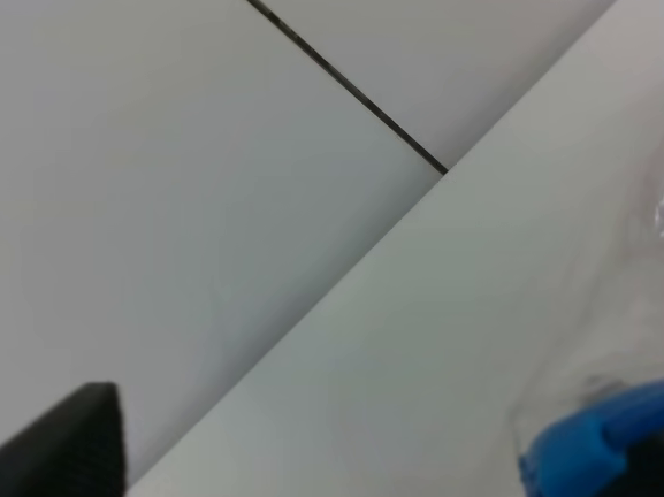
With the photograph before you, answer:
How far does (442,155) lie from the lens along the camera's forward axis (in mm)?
311

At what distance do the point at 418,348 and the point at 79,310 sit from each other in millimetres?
163

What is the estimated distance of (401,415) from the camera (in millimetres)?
225

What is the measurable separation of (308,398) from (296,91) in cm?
12.8

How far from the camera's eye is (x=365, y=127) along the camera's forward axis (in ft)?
1.013

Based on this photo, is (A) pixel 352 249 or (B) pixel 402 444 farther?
(A) pixel 352 249

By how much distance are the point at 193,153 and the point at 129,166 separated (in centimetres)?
2.7

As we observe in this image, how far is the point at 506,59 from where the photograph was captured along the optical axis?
0.297m

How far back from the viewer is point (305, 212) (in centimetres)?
31.3

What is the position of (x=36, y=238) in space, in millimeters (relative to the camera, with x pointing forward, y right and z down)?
(301, -127, -4)

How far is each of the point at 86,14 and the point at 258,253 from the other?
0.394 feet

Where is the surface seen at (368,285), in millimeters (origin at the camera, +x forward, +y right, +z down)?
(265, 14, 14)

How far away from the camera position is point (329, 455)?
240mm

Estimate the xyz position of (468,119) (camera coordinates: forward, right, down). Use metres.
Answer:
(0.307, 0.060, -0.057)

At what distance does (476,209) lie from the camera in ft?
0.792

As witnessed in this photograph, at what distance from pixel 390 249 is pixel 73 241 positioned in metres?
0.139

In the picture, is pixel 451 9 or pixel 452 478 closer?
pixel 452 478

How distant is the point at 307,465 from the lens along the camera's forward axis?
0.807ft

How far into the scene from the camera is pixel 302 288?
0.322 m

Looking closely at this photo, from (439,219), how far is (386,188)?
6.3 cm

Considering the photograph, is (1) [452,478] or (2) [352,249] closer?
(1) [452,478]
